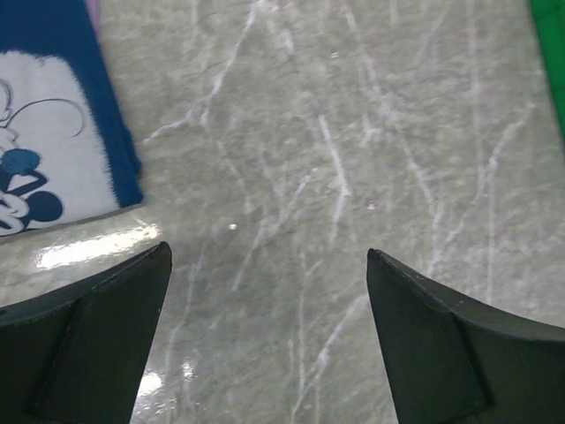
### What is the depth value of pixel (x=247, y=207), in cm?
37.6

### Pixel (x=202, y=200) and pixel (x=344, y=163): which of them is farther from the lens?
pixel (x=344, y=163)

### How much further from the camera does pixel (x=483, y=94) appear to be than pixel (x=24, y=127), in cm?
25.7

